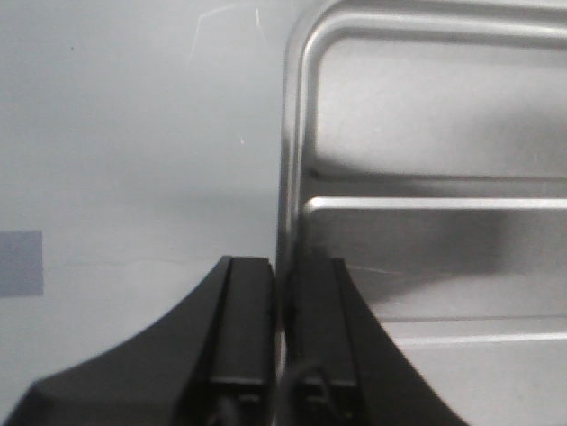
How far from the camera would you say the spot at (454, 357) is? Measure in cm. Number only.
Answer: 16
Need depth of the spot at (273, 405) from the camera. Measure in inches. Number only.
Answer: 3
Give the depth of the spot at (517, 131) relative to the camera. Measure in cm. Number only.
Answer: 14
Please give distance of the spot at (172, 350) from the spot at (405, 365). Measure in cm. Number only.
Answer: 4
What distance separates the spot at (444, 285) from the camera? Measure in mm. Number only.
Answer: 148
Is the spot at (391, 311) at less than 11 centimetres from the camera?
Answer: No
